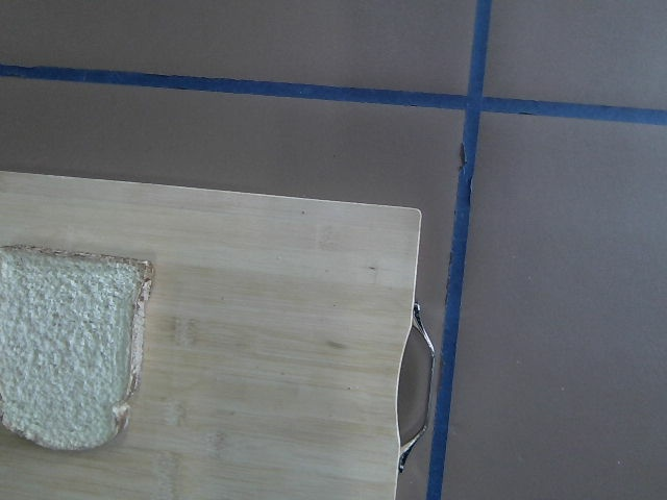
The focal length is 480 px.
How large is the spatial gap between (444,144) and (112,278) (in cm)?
25.6

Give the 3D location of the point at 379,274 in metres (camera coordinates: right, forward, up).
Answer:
(0.032, 0.337, -0.018)

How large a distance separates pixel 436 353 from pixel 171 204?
0.717ft

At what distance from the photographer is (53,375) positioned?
0.347 m

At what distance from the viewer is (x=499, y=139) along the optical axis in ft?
1.125

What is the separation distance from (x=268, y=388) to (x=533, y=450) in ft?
0.629

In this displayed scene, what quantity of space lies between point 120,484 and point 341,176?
0.277 meters

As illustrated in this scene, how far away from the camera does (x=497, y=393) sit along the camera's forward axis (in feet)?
1.119

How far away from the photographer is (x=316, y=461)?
1.115 ft

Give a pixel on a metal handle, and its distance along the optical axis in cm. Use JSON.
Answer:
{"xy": [421, 390], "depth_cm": 34.4}

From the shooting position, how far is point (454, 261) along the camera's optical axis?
1.129 feet

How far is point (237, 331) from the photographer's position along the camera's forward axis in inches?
13.51

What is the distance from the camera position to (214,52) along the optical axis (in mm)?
359

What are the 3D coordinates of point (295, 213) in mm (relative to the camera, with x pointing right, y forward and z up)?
(-28, 342, 25)

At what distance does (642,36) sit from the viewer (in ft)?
1.102
